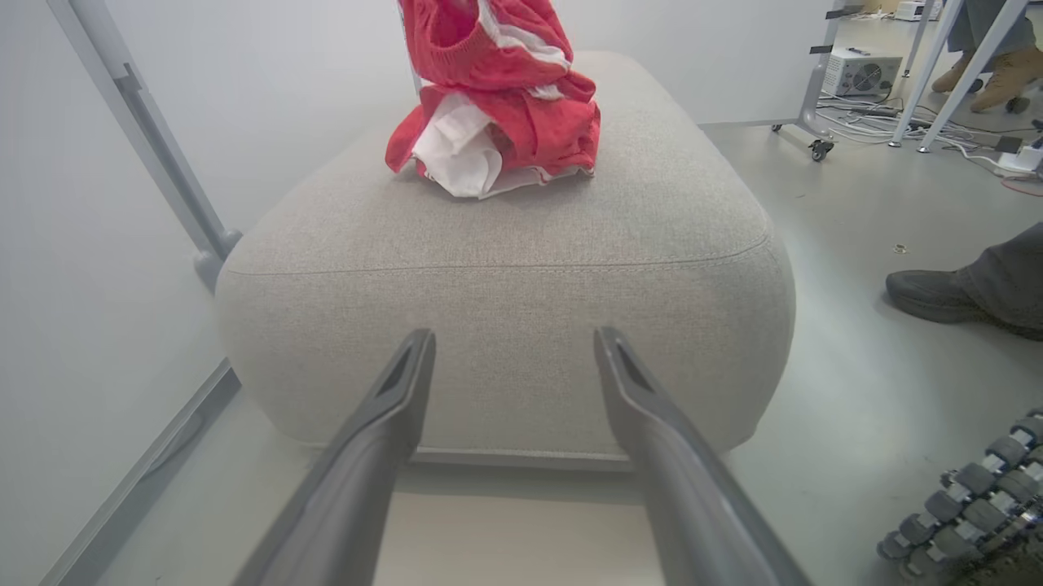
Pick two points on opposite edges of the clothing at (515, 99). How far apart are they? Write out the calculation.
Actual span ≈ 14.5 cm
Endpoints: (420, 99), (595, 99)
Apparent span = 595 − 420 = 175 px
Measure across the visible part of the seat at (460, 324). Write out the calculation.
Actual span ≈ 53.2 cm
Endpoints: (257, 402), (763, 209)
Apparent span = √((763 − 257)² + (402 − 209)²) = 542 px
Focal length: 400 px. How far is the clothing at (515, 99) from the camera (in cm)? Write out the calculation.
Distance = focal length × actual span ÷ apparent span = 400 × 14.5 ÷ 175 = 33.1 cm
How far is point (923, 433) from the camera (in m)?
0.514
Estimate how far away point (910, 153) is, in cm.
123.7
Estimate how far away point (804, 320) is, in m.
0.695
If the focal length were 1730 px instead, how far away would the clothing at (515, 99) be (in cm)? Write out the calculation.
Distance = focal length × actual span ÷ apparent span = 1730 × 14.5 ÷ 175 = 143.3 cm
